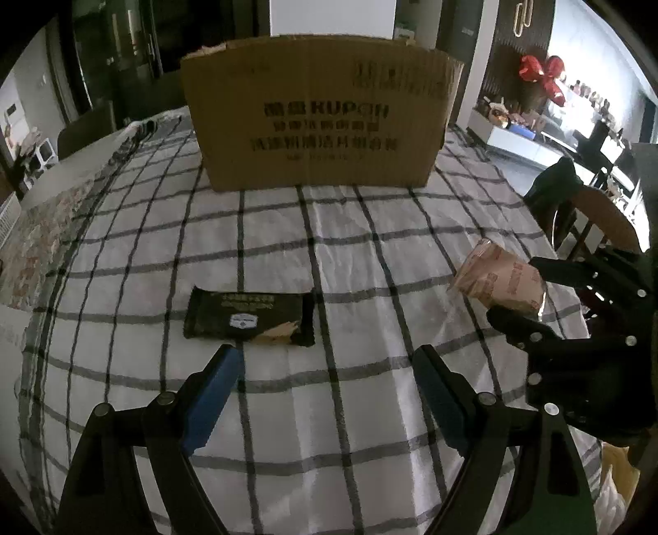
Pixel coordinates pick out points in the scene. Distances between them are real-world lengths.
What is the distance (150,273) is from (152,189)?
14.4 centimetres

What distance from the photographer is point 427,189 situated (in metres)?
0.252

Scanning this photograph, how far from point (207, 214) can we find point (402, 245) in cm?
18.5

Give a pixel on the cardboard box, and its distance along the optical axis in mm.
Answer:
(317, 111), 173 mm

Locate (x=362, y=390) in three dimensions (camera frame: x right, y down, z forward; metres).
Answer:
(0.022, 0.067, 0.142)

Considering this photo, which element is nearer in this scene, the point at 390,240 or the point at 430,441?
the point at 430,441

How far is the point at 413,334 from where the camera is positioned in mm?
163

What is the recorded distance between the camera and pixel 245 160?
20.9 centimetres

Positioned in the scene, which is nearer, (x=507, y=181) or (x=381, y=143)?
(x=381, y=143)

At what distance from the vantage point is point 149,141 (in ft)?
1.146

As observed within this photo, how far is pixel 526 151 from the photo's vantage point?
5.039ft

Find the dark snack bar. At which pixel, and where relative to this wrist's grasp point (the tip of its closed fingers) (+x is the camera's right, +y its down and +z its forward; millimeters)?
(249, 317), offset (-49, -11, 26)

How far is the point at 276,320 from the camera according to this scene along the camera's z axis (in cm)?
15.6

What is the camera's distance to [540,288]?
0.122 meters

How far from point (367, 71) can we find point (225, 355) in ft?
0.685

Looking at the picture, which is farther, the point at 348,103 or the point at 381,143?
the point at 381,143

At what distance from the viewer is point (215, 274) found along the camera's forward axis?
0.186m

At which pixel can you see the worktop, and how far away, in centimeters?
(350, 255), 19.8 centimeters

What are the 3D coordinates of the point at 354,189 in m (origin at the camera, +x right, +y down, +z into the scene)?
(0.029, -0.092, 0.245)

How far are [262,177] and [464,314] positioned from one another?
0.219 metres
